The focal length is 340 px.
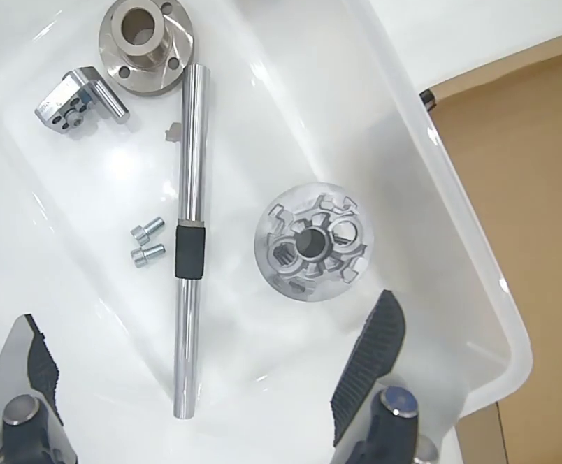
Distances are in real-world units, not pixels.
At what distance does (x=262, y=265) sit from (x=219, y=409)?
135 millimetres

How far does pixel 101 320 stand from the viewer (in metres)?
0.216

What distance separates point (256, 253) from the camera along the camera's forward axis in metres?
0.175

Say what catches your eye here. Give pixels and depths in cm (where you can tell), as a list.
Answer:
- round flange (147,40): 20.0 cm
- toothed hub (314,249): 16.7 cm
- clear plastic bin (451,205)
- small drilled block (77,105): 19.2 cm
- long steel rod (189,191): 20.9 cm

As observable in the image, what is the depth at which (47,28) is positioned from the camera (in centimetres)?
19.7

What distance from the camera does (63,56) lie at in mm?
200

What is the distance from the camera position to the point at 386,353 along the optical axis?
0.288 feet

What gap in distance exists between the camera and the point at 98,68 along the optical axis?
20.4 cm

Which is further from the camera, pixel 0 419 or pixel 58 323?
pixel 58 323

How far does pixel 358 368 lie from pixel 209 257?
0.149m

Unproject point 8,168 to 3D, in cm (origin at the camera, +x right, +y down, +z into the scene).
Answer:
(-18.3, -4.5, 20.0)

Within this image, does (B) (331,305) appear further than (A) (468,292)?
Yes

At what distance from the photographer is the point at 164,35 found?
0.194m

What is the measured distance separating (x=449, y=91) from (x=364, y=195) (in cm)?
7.6

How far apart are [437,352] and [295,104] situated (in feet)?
0.574

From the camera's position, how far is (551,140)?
0.796ft

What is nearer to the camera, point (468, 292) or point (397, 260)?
point (468, 292)

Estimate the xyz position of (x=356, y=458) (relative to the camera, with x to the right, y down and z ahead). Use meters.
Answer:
(0.016, 0.047, 0.067)
